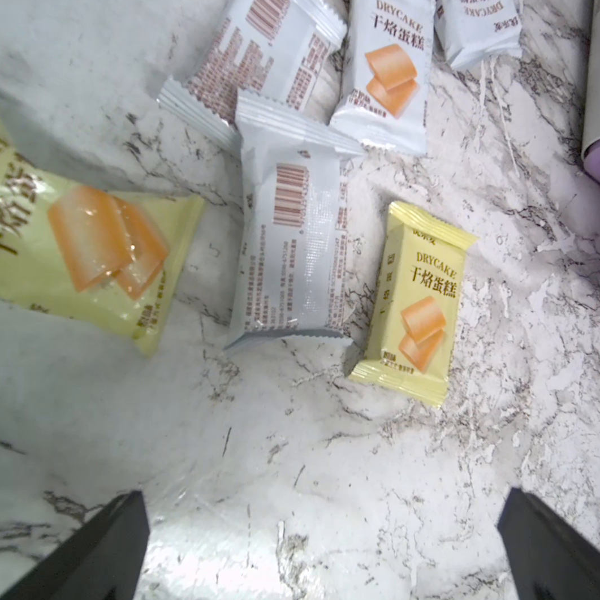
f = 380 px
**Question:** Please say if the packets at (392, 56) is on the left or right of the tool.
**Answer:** It's right for the packets at (392, 56).

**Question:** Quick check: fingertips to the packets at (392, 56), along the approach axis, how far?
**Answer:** Estimated 5.5 inches.

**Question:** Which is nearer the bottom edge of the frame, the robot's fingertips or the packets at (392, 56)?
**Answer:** The robot's fingertips are nearer the bottom of the frame than the packets at (392, 56).

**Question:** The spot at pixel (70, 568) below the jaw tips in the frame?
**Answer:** Yes.

